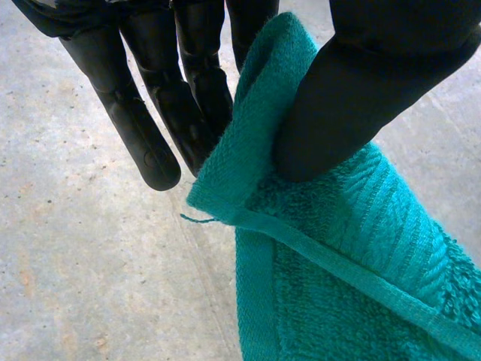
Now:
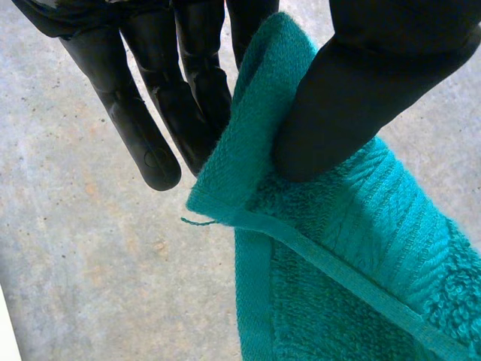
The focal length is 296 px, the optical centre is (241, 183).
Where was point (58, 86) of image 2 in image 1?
[3, 166]
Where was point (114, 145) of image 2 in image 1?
[59, 228]
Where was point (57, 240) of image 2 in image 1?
out of view
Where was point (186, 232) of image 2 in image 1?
[131, 324]
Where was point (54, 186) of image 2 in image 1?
out of view
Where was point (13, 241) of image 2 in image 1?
out of view
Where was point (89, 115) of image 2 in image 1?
[34, 196]
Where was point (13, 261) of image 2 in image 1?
out of view
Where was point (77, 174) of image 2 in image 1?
[12, 262]
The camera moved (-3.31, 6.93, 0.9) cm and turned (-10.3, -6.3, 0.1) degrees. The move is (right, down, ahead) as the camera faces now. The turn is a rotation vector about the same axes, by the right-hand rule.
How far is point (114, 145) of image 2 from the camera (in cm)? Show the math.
Match in image 1: (59, 228)
Lens distortion: small
Corrected for the turn = (59, 228) rotated by (10.3, 6.3, -0.1) degrees = (103, 174)
Shift in y = 174 - 145 = 29 px
Pixels from centre = 174 - 183 = -9 px
Depth = (focal length * move down - pixels from centre * move ahead) / shift = (296 * 6.93 - (-9) * 0.9) / 29 = (2051.28 - (-8.1)) / 29 = 2059.38 / 29 = 71.0 cm
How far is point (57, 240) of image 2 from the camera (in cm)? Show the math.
Match in image 1: out of view, so can't triangulate
Depth by eye ≈ 64.0 cm
